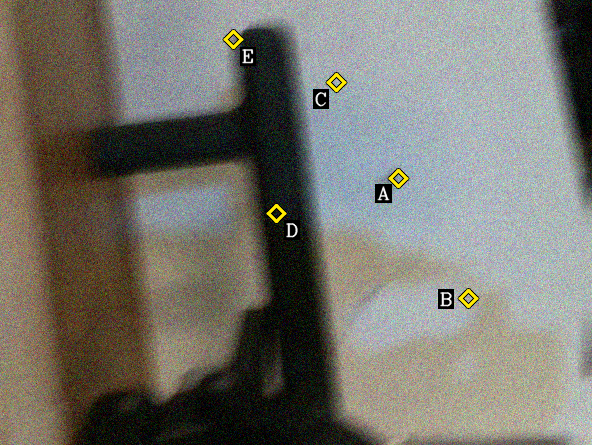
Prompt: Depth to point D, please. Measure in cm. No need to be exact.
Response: 18 cm

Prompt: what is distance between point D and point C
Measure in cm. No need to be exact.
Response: 9 cm

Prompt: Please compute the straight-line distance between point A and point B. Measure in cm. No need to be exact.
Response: 5 cm

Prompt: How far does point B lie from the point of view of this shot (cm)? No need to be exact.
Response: 26 cm

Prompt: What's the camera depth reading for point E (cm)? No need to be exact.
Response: 26 cm

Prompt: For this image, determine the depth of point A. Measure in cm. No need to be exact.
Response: 26 cm

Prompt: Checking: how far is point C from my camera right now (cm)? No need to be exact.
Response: 26 cm

